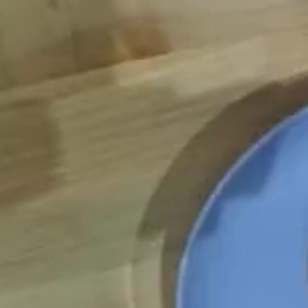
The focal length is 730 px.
### Distance between the spot at (x=100, y=169) and the spot at (x=168, y=44) please
Give it in centimetres. No need to be exact.
6

### How far away does the spot at (x=169, y=84) sit from the point where this was shot? Give it in centimetres. No need to be exact.
33

### From this vantage point, how far off is the spot at (x=178, y=122)? Give it in centimetres. No need to be exact.
33

### From where this photo was taken, how far away is the spot at (x=168, y=44)? Give it in centimetres. No need to be exact.
32

### Quick one: depth of the spot at (x=100, y=169)? Give it in centimetres. No need to be exact.
32

### Are the camera and the spot at (x=88, y=16) separated by more than 10 cm? (yes/no)
Yes.

